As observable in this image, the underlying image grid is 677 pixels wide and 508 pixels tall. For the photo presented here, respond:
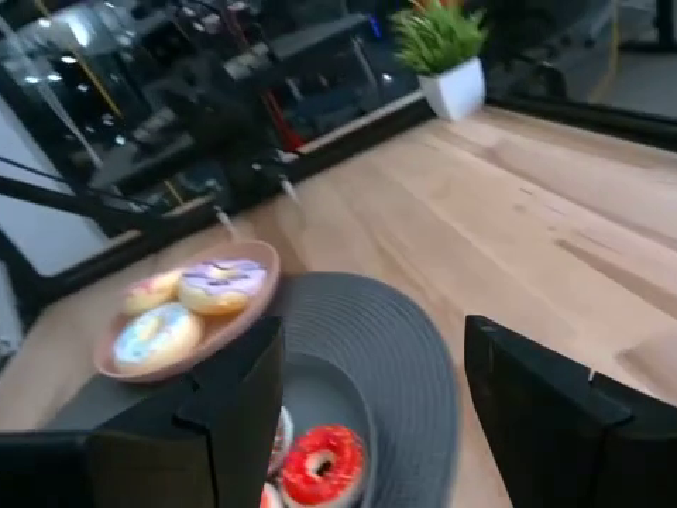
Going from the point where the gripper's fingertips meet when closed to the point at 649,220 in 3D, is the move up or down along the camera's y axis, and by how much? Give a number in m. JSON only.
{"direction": "up", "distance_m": 0.043}

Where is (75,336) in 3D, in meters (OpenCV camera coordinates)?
(-0.327, 0.102, 0.560)

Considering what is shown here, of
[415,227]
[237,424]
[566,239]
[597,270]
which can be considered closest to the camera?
[237,424]

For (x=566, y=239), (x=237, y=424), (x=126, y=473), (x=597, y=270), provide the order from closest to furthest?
(x=126, y=473) < (x=237, y=424) < (x=597, y=270) < (x=566, y=239)

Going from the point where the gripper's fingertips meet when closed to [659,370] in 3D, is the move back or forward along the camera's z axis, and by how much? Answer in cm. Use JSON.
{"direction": "forward", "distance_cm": 12.8}

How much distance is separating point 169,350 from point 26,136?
3292 mm

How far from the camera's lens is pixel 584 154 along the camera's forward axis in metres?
0.444

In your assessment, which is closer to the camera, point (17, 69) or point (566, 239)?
point (566, 239)

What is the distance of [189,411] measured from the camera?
0.202ft

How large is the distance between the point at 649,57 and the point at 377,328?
9.631ft

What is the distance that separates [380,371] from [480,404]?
0.219 metres

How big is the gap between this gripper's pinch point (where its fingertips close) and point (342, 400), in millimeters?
189

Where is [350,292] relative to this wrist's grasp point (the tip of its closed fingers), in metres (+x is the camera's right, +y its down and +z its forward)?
(0.001, 0.015, 0.292)

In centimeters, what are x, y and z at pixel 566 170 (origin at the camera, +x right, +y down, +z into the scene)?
(21.6, -8.0, 43.6)

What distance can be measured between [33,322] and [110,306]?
16.6 cm

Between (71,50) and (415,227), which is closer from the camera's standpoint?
(415,227)

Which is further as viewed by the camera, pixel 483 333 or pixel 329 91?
pixel 329 91

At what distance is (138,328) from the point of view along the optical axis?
0.417 metres

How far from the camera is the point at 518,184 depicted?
0.449 m

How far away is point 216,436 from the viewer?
0.061 metres

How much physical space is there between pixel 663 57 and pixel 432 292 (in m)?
2.849

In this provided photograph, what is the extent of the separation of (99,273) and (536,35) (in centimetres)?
339.5

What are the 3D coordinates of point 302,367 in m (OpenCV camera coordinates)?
(-0.025, 0.078, 0.315)

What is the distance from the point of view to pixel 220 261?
1.499 ft

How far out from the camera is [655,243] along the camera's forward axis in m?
0.312

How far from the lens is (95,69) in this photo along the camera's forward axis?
306.2 cm

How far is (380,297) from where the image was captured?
378mm
